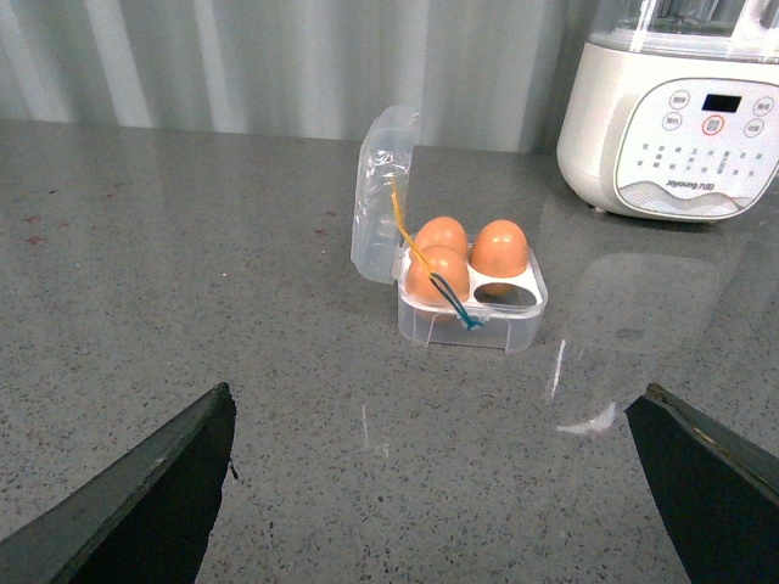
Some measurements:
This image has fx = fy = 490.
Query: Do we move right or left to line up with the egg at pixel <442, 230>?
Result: right
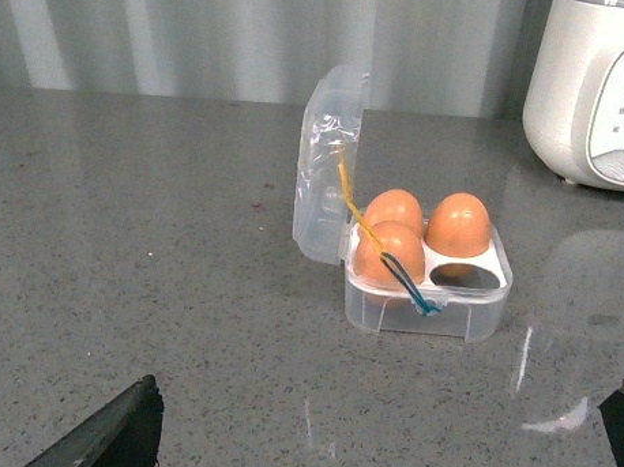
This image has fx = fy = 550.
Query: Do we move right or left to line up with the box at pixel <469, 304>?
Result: right
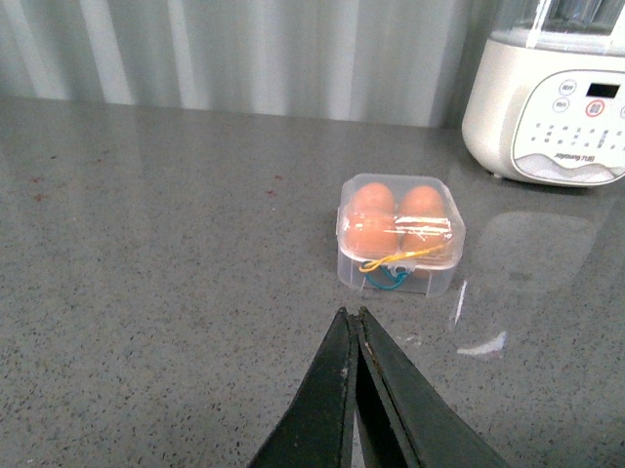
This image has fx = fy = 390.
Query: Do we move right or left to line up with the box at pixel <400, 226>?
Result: right
